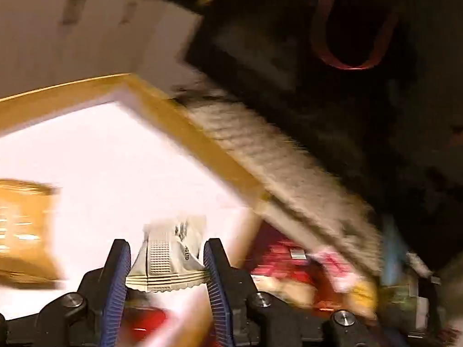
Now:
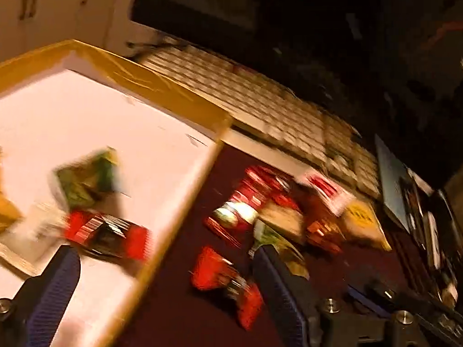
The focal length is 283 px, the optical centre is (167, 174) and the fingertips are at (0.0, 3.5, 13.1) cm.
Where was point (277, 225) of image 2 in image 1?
[292, 298]
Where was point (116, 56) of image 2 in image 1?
[167, 103]
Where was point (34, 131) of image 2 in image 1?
[77, 168]
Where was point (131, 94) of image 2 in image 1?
[173, 144]
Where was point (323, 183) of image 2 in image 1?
[335, 261]
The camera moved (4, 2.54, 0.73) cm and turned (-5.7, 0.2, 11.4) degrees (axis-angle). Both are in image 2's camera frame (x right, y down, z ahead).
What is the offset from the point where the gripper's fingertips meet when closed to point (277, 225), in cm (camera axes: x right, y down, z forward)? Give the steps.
In image 1: (292, 298)
Lens distortion: too large to triangulate
Depth ≈ 24.9 cm
Right of the camera ≈ 10.4 cm
Down from the camera ≈ 4.8 cm
From the fingertips = (right, down, depth) − fingertips = (10.4, 4.8, 24.9) − (0.0, 3.5, 13.1) = (10.4, 1.3, 11.8) cm
Would the fingertips close on that exact spot? no
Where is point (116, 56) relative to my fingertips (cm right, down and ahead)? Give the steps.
In image 1: (167, 103)
Lens distortion: too large to triangulate
Depth ≈ 32.1 cm
Right of the camera ≈ -6.2 cm
Down from the camera ≈ -14.4 cm
From the fingertips = (right, down, depth) − fingertips = (-6.2, -14.4, 32.1) − (0.0, 3.5, 13.1) = (-6.2, -17.9, 19.0) cm
Would the fingertips close on that exact spot? no
